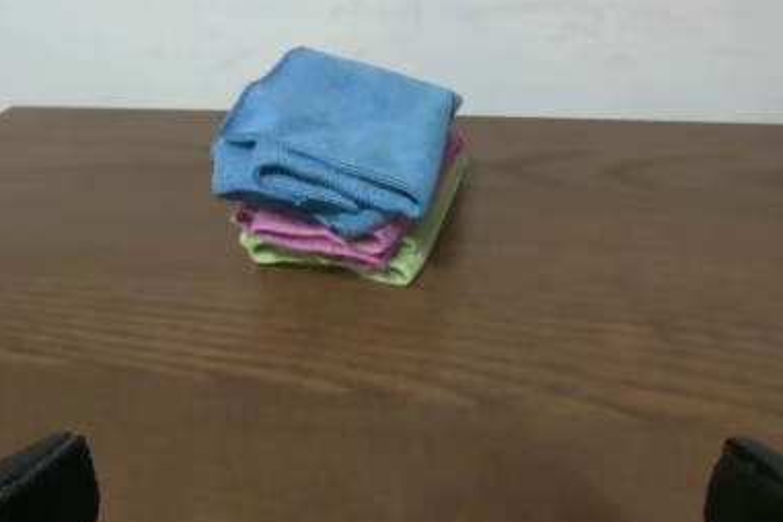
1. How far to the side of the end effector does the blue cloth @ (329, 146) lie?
Left by 4 centimeters.
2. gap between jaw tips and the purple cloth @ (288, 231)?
30 centimeters.
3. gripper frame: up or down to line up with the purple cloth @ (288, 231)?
Down.
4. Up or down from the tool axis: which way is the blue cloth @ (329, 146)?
Down.
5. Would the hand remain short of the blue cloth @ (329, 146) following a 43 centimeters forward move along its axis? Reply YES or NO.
NO.
